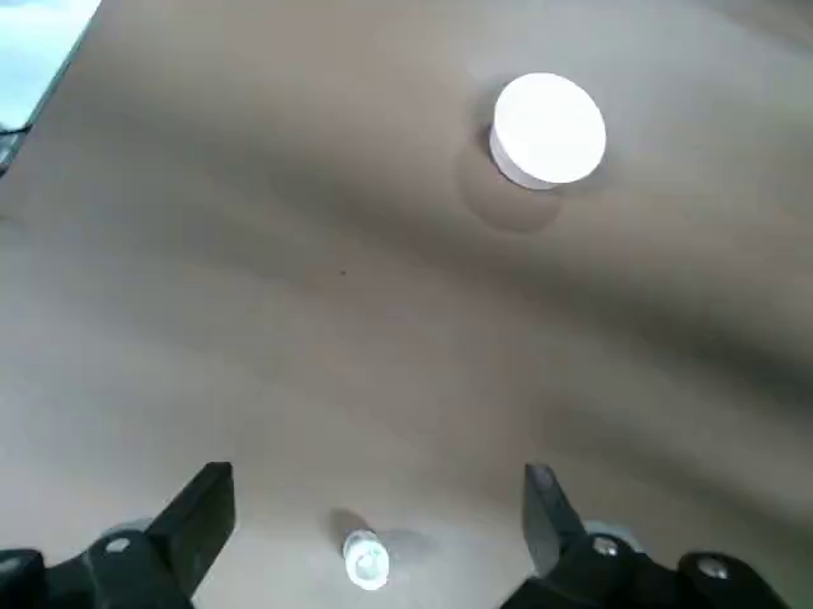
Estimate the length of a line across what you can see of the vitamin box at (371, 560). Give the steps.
Physical size ≈ 3.6 cm
Endpoints: (344, 560), (389, 560)
Size in pixels = 389 - 344 = 45 px
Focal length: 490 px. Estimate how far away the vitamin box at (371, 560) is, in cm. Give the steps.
Depth = focal length · physical size / size in pixels = 490 · 3.6 / 45 = 39.2 cm
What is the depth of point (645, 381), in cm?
51.0
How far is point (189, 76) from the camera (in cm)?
46.3
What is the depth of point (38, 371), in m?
0.39
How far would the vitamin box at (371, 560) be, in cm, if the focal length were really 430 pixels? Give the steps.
Depth = focal length · physical size / size in pixels = 430 · 3.6 / 45 = 34.4 cm
